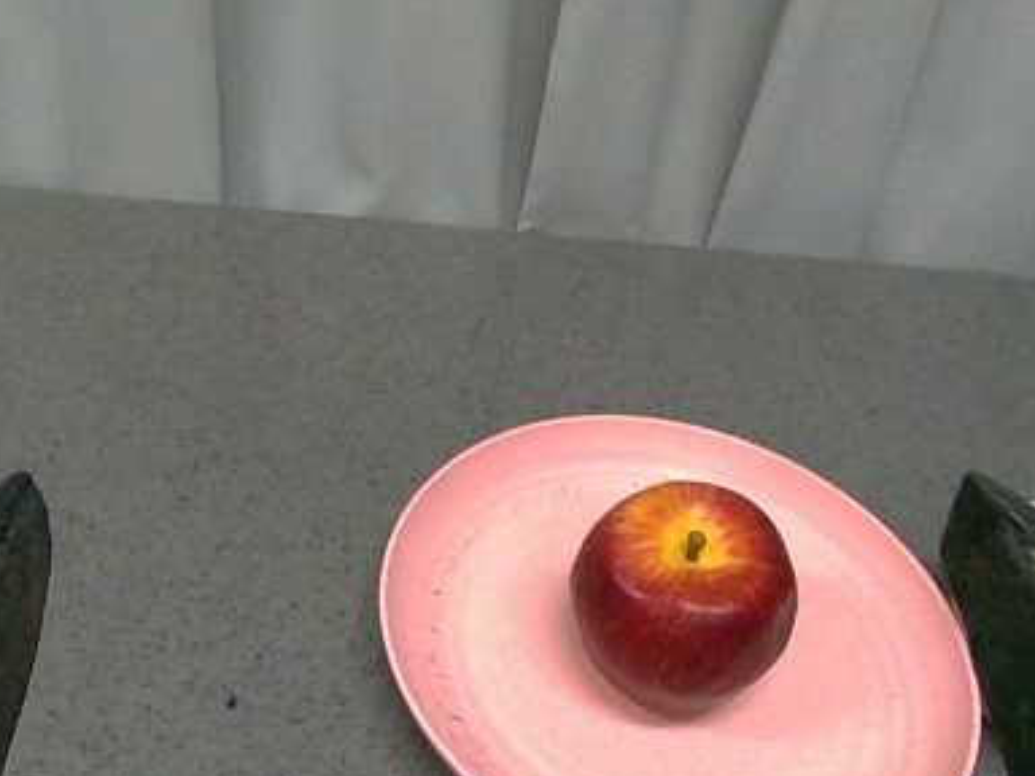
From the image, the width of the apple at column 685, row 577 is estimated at 8.1 cm.
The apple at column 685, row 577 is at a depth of 37.6 cm.
